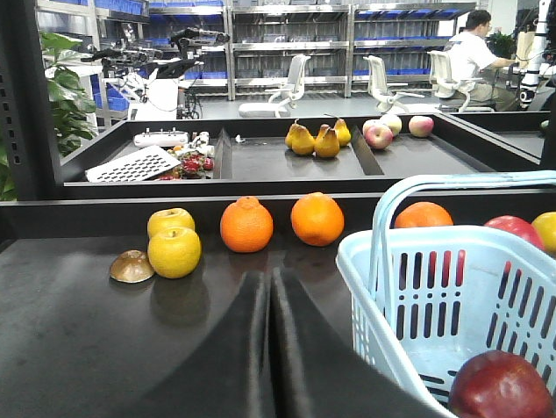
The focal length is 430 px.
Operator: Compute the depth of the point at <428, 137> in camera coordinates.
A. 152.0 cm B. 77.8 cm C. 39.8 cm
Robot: A
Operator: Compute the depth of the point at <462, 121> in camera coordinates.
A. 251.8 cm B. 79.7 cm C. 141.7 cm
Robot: C
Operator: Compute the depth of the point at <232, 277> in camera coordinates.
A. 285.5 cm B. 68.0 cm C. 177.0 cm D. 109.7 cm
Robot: B
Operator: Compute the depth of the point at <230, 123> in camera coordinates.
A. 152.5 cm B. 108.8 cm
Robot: A
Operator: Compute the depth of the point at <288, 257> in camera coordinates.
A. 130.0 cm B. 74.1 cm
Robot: B
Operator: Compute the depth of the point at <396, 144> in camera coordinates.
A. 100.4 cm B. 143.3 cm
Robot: B
